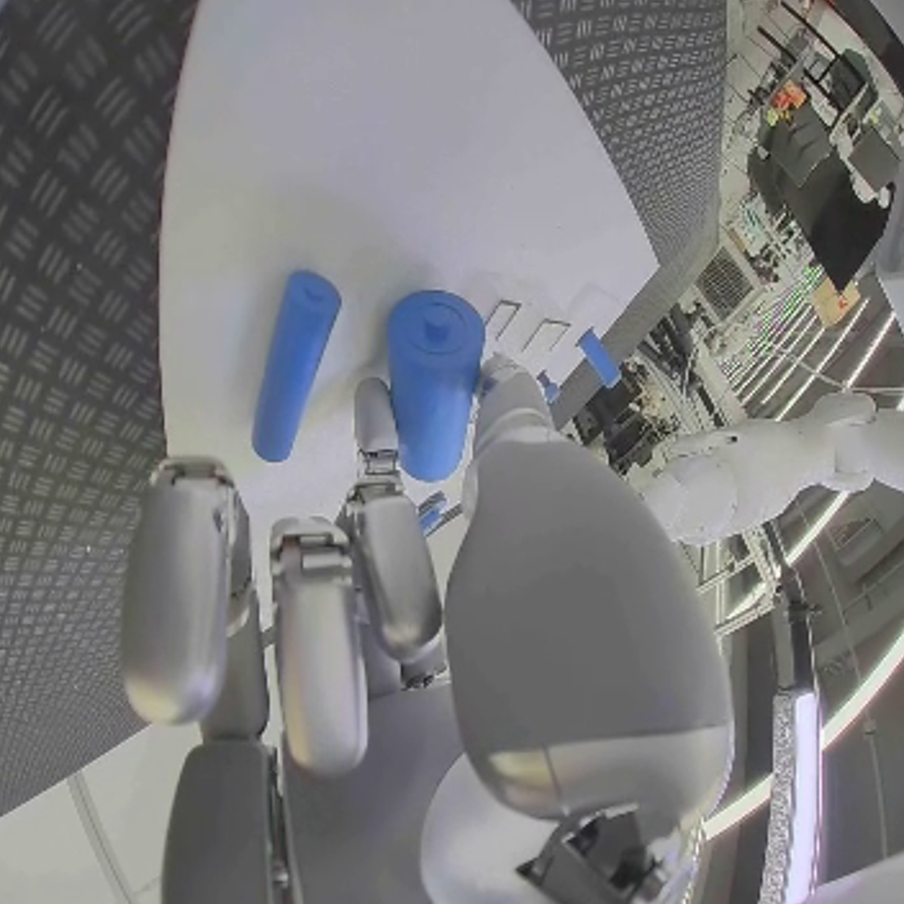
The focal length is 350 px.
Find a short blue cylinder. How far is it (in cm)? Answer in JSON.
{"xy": [309, 301], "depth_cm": 7.4}
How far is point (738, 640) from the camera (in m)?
2.084
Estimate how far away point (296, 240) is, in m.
0.071
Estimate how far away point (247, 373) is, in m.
0.089
